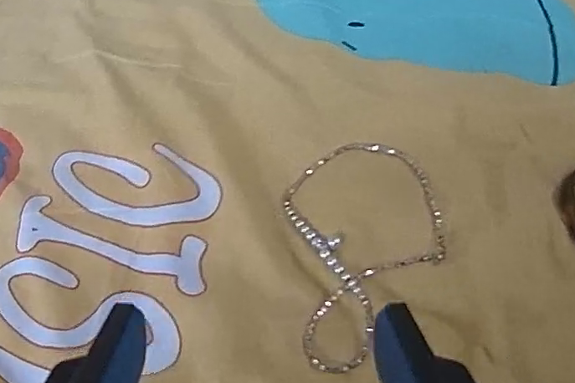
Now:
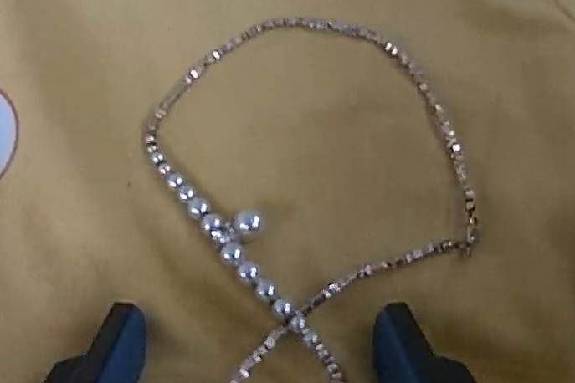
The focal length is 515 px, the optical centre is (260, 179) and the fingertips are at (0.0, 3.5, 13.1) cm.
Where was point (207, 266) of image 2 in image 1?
[314, 261]
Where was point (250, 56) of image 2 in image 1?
[339, 163]
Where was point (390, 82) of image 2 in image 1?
[409, 179]
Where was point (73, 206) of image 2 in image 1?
[250, 231]
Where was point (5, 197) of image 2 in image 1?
[215, 224]
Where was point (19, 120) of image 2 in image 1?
[222, 189]
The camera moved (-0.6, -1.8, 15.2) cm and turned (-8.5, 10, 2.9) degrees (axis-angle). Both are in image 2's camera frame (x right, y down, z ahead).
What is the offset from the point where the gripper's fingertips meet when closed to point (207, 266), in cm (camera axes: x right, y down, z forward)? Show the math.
In image 1: (314, 261)
Lens distortion: small
Corrected for the turn = (314, 261) rotated by (8.5, -10, -2.9) degrees = (226, 183)
Parallax in y = 183 − 266 = -83 px
Pixels from centre = 183 − 179 = 4 px
Depth = (focal length × move down − pixels from centre × move ahead) / parallax = (515 × (-1.8) − 4 × 15.2) / (-83) = (-927 − 60.8) / (-83) = -987.8 / (-83) = 11.9 cm
Right of the camera = (x − centre x) × depth / focal length = (207 − 260) × 11.9 / 515 = -1.2 cm
Down from the camera = (y − centre y) × depth / focal length = (266 − 179) × 11.9 / 515 = 2.0 cm
Offset = (right, down, depth) − fingertips = (-1.2, 2.0, 11.9) − (0.0, 3.5, 13.1) = (-1.2, -1.5, -1.2) cm
If I closed now, would that point be between the fingertips? maybe
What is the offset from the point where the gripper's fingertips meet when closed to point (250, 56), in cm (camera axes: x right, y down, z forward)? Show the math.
In image 1: (339, 163)
Lens distortion: too large to triangulate
Depth ≈ 15.4 cm
Right of the camera = (x − centre x) × depth / focal length = (250 − 260) × 15.4 / 515 = -0.3 cm
Down from the camera = (y − centre y) × depth / focal length = (56 − 179) × 15.4 / 515 = -3.7 cm
Offset = (right, down, depth) − fingertips = (-0.3, -3.7, 15.4) − (0.0, 3.5, 13.1) = (-0.3, -7.2, 2.3) cm
If I closed now, would that point be between the fingertips? no
